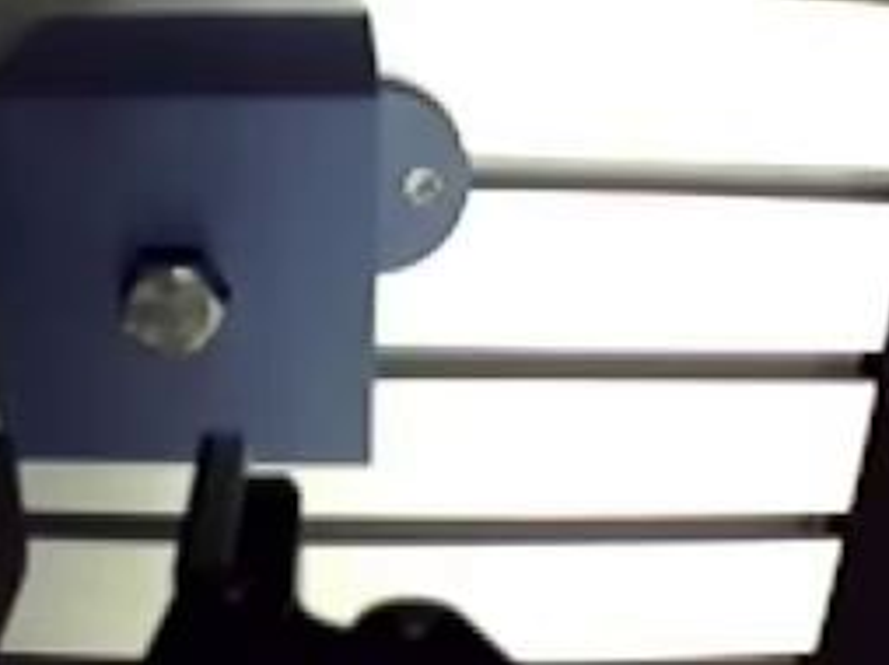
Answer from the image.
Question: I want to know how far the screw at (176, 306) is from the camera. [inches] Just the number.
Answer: 9.5

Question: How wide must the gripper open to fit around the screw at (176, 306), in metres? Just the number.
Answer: 0.018

